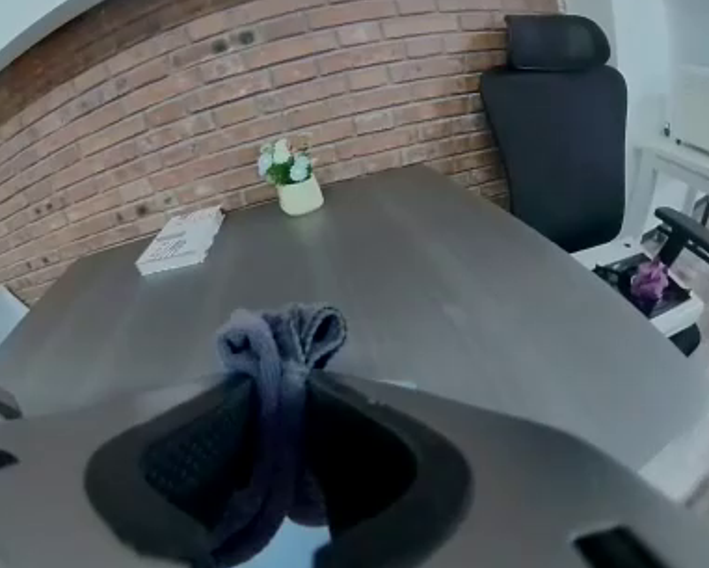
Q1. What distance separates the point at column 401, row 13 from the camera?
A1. It's about 0.545 m away.

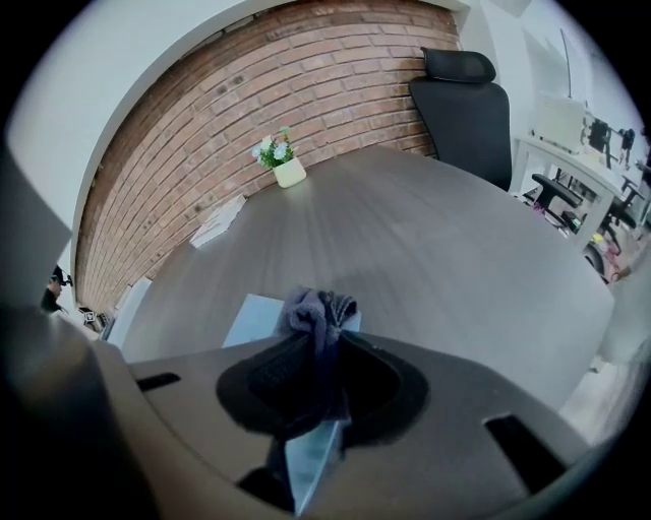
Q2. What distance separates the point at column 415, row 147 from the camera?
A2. It's about 0.571 m away.

